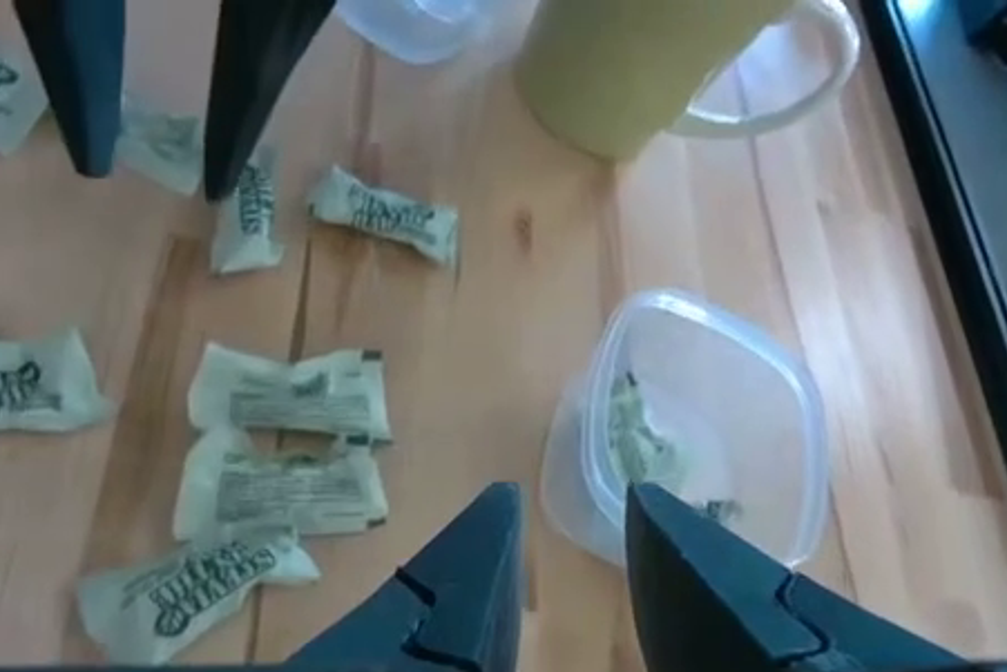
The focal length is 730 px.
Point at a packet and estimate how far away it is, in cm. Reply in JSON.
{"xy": [155, 603], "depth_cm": 18.2}
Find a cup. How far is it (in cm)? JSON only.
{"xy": [621, 56], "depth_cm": 29.5}
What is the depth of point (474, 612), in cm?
6.7
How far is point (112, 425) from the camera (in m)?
0.202
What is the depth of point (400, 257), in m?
0.267
